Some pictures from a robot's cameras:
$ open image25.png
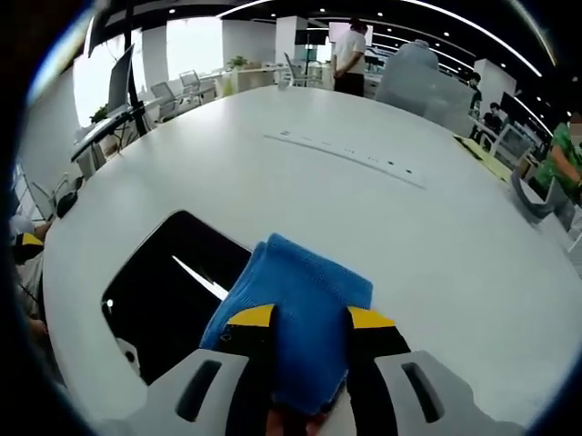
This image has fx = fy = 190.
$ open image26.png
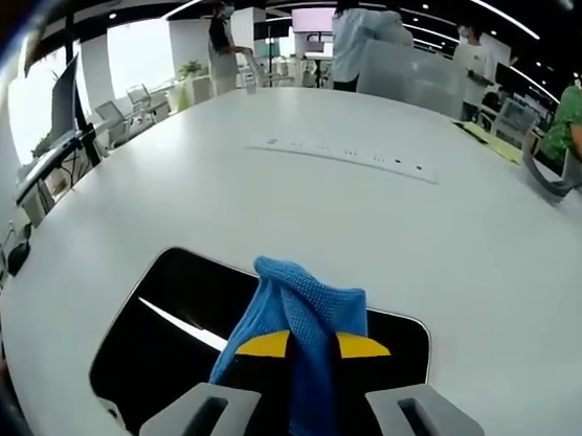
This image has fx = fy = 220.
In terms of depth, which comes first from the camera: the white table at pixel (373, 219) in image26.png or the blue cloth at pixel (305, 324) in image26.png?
the blue cloth
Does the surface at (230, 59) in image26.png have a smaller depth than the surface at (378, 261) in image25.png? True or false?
false
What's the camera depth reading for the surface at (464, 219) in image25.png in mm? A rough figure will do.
about 207 millimetres
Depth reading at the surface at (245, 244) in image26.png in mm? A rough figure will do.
about 187 millimetres
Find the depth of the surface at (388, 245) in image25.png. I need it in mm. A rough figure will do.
about 175 millimetres
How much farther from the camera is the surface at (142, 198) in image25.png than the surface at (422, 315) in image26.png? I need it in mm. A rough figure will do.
82 millimetres
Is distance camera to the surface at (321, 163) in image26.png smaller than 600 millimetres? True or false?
true
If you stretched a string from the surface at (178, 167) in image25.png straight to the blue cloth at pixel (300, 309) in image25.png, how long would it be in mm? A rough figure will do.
about 294 millimetres
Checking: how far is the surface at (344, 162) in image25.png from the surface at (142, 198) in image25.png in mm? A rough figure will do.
about 311 millimetres
